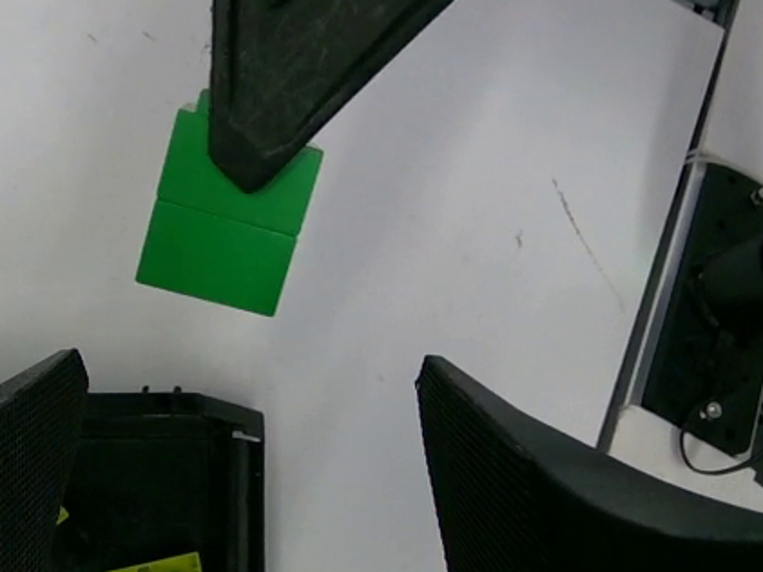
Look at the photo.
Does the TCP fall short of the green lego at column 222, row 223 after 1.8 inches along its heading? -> no
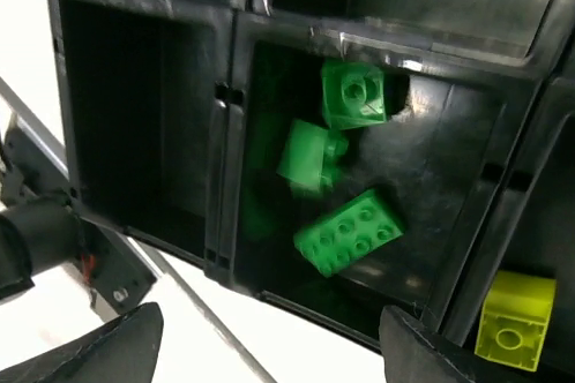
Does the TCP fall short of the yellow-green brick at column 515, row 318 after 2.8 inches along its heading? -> no
